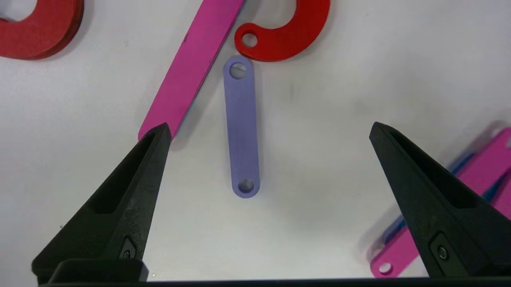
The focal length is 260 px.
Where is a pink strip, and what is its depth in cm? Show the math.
Position in the image: (192, 68)
Endpoints: (173, 60), (205, 77)
Size in pixels = sqrt((205 - 173)**2 + (77 - 60)**2) = 36 px
True size ~ 2.1 cm
Distance from the camera = focal length * true size / size in pixels = 260 * 2.1 / 36 = 15.2 cm
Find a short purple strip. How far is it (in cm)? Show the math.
Position in the image: (241, 127)
Endpoints: (237, 56), (246, 198)
Size in pixels = sqrt((246 - 237)**2 + (198 - 56)**2) = 142 px
True size ~ 8.9 cm
Distance from the camera = focal length * true size / size in pixels = 260 * 8.9 / 142 = 16.3 cm
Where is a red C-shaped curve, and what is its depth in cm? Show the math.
Position in the image: (287, 35)
Endpoints: (240, 53), (328, 13)
Size in pixels = sqrt((328 - 240)**2 + (53 - 13)**2) = 97 px
True size ~ 5.7 cm
Distance from the camera = focal length * true size / size in pixels = 260 * 5.7 / 97 = 15.3 cm
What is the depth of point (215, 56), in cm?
15.1
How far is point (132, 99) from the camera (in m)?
0.160
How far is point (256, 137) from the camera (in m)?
0.162
